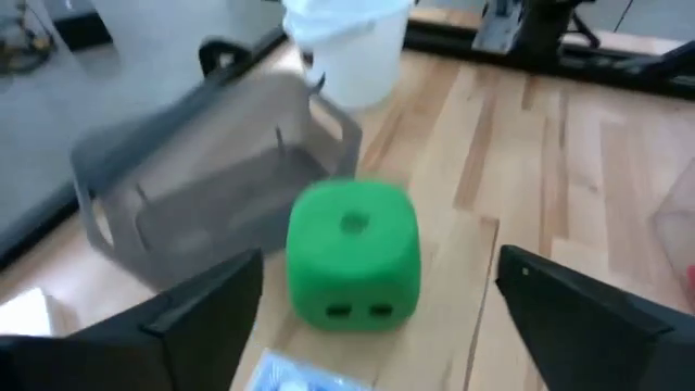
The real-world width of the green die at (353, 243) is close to 7.7 cm.
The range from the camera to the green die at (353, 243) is 20.1 cm.
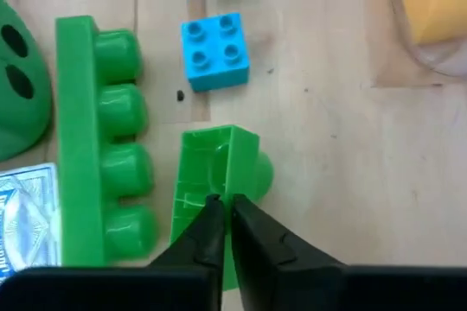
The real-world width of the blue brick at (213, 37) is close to 2.9 cm.
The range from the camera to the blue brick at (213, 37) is 13.4 cm.
